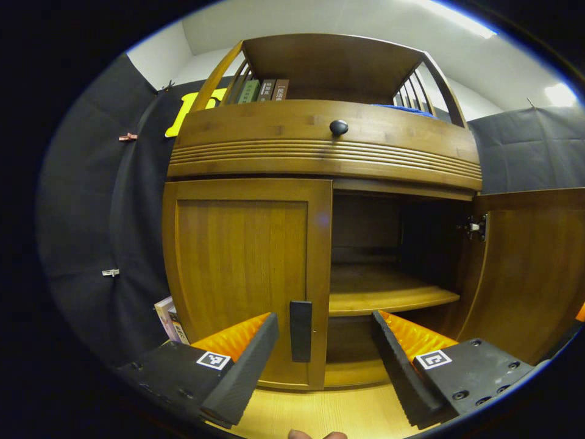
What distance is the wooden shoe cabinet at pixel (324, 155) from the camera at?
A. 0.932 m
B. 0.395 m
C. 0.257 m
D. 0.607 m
C
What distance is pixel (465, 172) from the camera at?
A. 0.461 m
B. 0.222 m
B
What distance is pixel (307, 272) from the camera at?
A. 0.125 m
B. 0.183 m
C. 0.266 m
C
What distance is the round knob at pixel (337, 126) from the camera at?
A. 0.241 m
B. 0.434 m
A
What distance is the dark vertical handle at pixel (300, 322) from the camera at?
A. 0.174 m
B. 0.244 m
B
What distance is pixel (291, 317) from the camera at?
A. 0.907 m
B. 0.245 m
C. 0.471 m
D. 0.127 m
B
